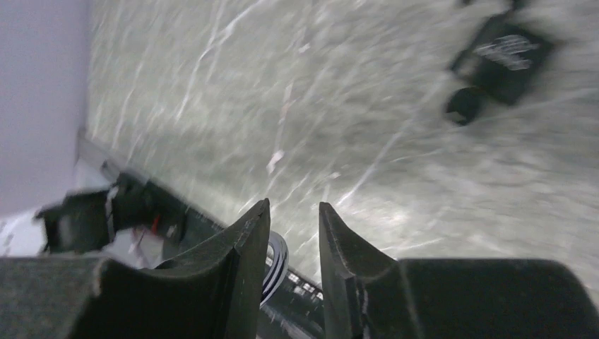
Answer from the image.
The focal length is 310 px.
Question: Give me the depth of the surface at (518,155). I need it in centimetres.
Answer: It's 23.9 centimetres away.

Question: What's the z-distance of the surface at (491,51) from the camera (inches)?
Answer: Depth: 8.6 inches.

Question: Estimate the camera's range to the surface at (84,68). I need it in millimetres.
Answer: Around 626 millimetres.

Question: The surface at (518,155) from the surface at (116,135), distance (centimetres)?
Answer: It comes to 63.4 centimetres.

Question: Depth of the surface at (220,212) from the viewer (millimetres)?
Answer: Looks like 441 millimetres.

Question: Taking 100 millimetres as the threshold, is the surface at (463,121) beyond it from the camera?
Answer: Yep.

